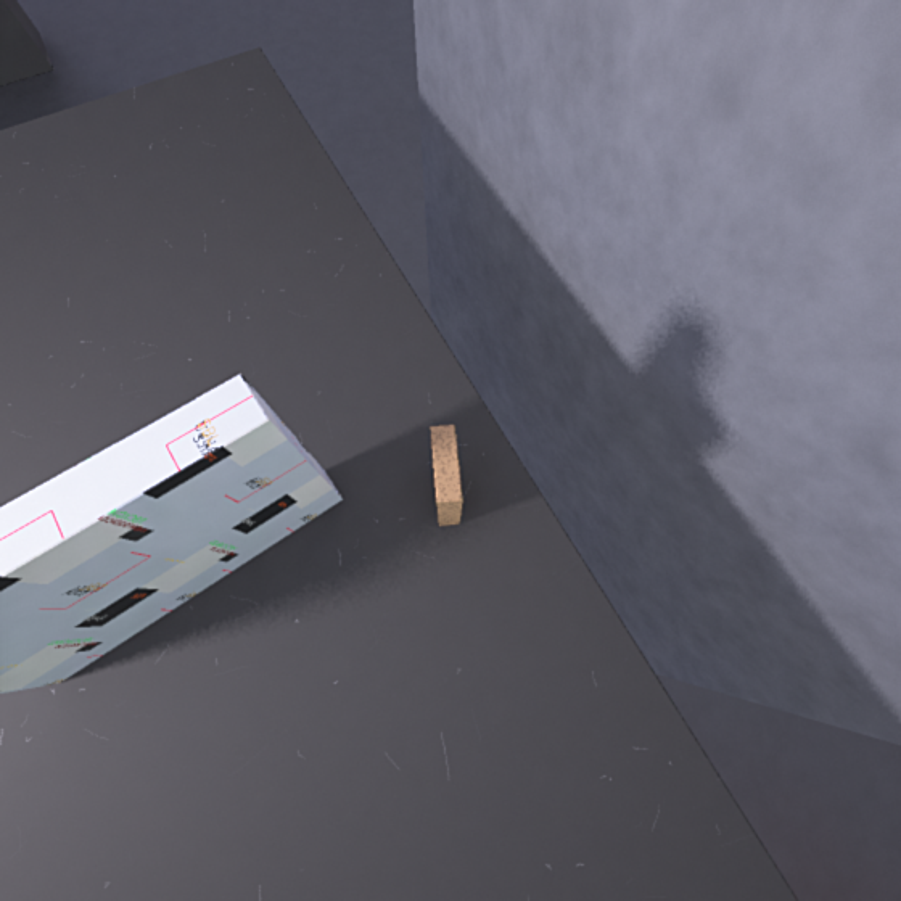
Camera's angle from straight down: 20°
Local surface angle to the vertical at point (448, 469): 90°
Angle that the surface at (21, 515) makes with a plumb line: 90°
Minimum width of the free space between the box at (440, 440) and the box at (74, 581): 0.081 m
